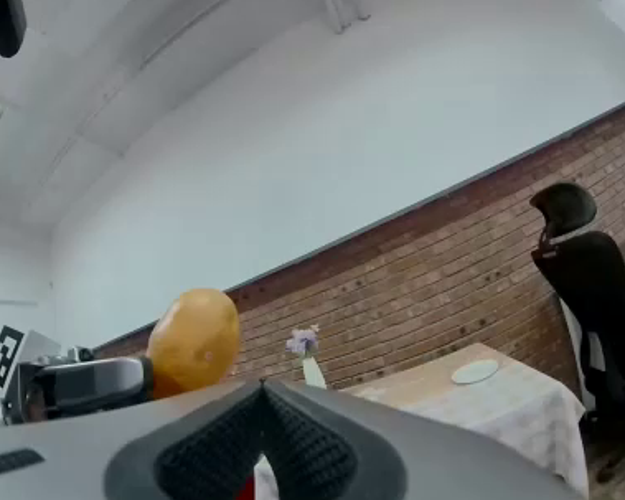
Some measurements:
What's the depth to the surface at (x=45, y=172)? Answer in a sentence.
The depth is 5.4 ft.

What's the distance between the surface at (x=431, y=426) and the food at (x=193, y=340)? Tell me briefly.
0.5 ft

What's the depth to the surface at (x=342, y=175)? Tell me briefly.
Roughly 4.3 ft from the viewpoint.

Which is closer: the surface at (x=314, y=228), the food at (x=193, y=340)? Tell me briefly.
Should be the food at (x=193, y=340).

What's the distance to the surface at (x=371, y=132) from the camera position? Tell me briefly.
Approximately 4.3 ft.

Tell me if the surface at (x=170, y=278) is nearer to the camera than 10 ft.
yes

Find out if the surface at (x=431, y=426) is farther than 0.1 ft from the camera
yes

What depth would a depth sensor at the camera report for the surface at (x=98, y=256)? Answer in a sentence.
That's 5.9 ft.

